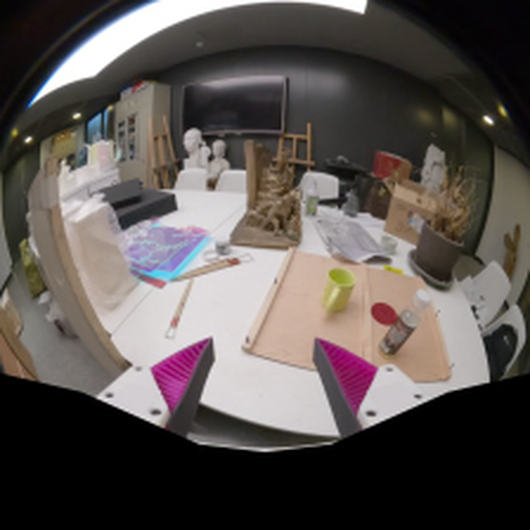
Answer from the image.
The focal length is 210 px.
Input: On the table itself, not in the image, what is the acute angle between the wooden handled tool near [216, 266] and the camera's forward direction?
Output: Approximately 57°
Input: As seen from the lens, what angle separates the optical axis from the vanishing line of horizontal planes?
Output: Approximately 35°
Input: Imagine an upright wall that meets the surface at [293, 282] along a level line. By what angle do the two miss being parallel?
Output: Approximately 90°
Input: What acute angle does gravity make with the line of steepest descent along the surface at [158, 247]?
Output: Approximately 89°
